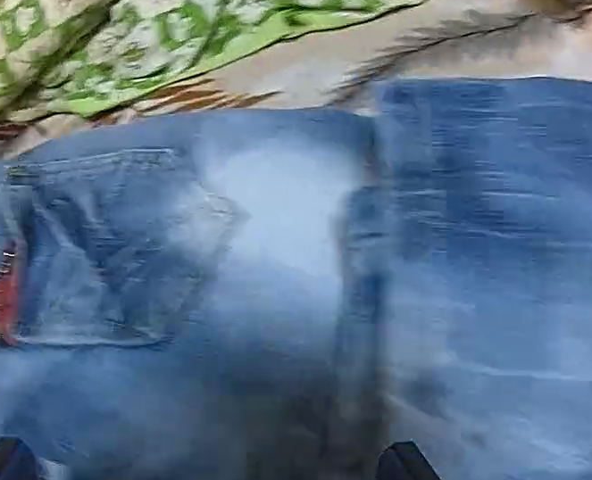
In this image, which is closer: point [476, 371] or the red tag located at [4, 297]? point [476, 371]
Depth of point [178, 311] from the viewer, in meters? 0.21 meters
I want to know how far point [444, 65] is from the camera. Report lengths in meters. 0.34 meters
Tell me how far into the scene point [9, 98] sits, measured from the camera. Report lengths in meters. 0.43 meters
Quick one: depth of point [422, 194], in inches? 7 inches
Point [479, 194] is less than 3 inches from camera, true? no
